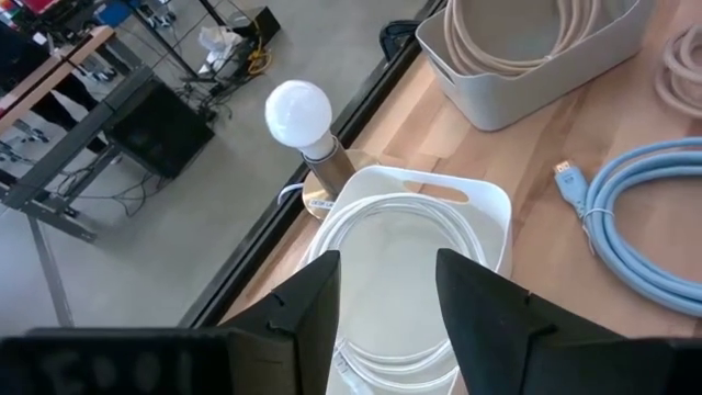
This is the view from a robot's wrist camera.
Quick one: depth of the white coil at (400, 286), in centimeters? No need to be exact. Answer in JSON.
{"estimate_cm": 32}
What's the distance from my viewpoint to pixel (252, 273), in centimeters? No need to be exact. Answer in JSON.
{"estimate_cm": 41}
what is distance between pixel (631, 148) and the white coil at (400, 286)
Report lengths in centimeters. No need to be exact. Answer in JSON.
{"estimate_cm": 23}
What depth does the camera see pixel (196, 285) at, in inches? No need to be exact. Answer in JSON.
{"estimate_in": 68}
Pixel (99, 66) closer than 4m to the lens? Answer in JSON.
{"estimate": true}
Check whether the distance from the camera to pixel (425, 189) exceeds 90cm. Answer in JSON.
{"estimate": false}
